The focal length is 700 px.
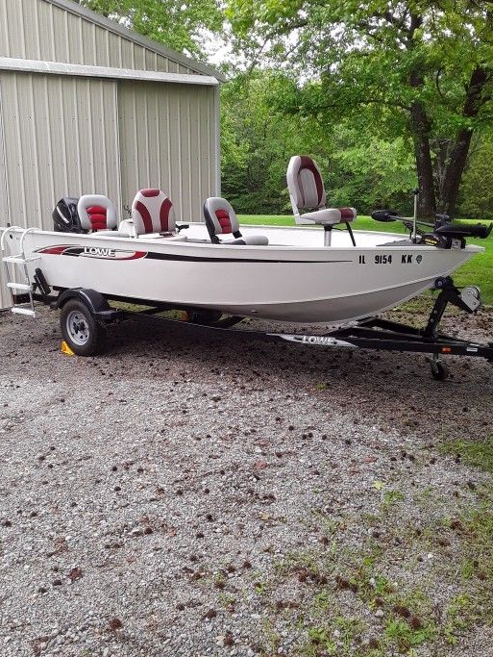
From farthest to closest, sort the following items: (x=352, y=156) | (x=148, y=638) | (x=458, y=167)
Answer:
(x=352, y=156)
(x=458, y=167)
(x=148, y=638)

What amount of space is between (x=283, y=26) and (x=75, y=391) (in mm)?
8894

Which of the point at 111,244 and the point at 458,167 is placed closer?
the point at 111,244

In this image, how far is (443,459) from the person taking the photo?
4.31m

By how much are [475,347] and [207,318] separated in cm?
322

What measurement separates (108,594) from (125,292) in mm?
3767

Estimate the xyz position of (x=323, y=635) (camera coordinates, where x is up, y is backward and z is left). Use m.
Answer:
(-1.17, -2.68, -0.29)

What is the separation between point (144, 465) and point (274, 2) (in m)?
5.97

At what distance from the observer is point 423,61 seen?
13537mm

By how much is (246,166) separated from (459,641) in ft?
115

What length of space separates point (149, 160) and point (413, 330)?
17.9 ft

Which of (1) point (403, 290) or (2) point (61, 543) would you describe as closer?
(2) point (61, 543)

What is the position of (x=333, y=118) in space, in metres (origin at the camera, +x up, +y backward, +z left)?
(4.54, -15.31, -1.90)

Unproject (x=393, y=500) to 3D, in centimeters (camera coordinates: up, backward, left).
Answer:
(-92, -376, -78)

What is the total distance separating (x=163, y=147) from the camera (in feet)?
32.3

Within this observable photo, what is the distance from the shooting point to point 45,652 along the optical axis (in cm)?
259

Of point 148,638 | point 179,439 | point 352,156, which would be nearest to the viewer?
point 148,638

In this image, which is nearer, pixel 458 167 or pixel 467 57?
pixel 467 57

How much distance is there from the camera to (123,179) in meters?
9.52

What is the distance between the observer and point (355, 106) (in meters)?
14.9

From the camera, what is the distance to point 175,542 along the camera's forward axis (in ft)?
11.0

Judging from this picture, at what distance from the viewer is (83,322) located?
6.75 metres

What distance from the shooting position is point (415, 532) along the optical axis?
11.2ft
